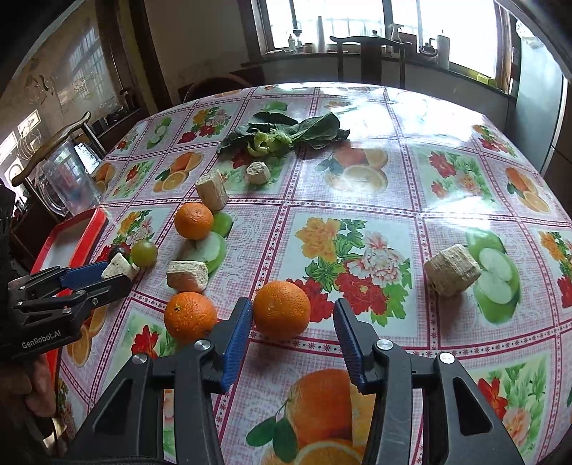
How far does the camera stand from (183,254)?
0.182 m

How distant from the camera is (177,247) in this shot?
7.46 inches

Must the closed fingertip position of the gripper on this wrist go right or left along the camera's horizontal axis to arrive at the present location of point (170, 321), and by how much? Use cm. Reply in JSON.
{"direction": "left", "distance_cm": 7.4}

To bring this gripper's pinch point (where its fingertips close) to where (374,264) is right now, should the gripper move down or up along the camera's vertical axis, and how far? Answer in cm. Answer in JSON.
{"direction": "up", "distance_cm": 2.3}

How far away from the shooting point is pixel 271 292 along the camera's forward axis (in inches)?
4.67

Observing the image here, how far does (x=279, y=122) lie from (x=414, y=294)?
10.68 inches

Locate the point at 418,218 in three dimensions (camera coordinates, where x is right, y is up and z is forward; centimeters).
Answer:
(11.2, 2.4, 16.9)

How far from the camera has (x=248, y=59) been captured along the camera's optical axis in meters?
1.101

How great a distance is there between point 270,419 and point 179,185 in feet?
0.907

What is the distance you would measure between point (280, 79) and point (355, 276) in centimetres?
154.2

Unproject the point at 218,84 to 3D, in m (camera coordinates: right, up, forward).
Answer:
(-0.548, 1.222, 1.264)

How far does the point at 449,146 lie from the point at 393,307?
23.7 cm

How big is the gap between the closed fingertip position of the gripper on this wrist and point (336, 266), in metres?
0.047

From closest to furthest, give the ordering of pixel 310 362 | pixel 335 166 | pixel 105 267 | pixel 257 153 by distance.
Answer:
1. pixel 310 362
2. pixel 105 267
3. pixel 335 166
4. pixel 257 153

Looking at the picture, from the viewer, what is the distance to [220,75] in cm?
121.2

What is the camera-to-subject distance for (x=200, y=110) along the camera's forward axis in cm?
34.4

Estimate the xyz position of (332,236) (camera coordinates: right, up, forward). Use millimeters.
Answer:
(33, 8, 172)

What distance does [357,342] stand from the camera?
0.078m

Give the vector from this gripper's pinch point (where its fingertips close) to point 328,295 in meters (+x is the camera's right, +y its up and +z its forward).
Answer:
(0.024, 0.004, 0.013)

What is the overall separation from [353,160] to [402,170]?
0.055m

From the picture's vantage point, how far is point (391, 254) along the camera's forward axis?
154mm

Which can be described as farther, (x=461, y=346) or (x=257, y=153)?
(x=257, y=153)

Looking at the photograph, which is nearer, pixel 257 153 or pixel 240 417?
pixel 240 417

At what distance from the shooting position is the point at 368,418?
89mm

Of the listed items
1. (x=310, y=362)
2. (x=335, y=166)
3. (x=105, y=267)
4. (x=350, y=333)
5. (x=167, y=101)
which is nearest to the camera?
(x=350, y=333)

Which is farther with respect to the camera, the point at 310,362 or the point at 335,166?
the point at 335,166

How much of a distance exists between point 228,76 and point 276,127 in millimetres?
1502
